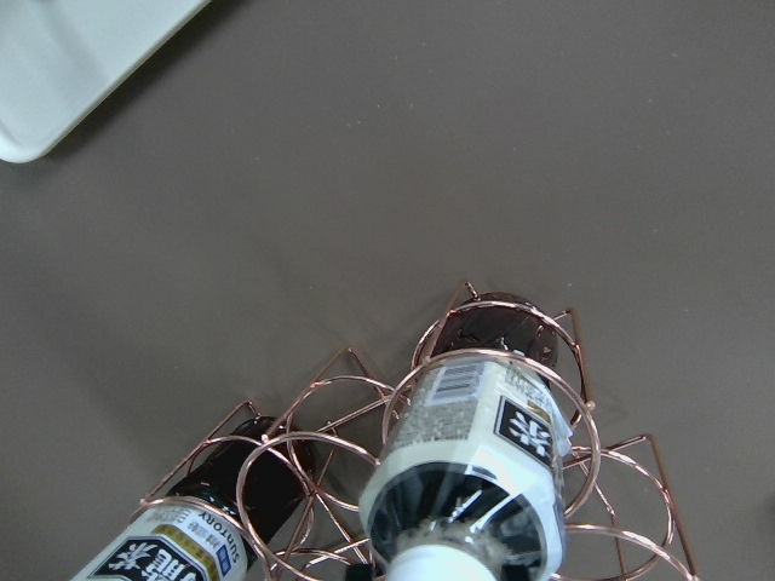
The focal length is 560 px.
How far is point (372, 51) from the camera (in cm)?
30.4
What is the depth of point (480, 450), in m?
0.164
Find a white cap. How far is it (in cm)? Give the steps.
Pixel: (424, 562)
Edges: (391, 562), (480, 562)
Apparent size = 480 - 391 = 89 px
Actual size ≈ 2.3 cm
Depth = focal length * actual size / apparent size = 560 * 2.3 / 89 = 14.5 cm
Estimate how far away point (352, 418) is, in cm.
37.6
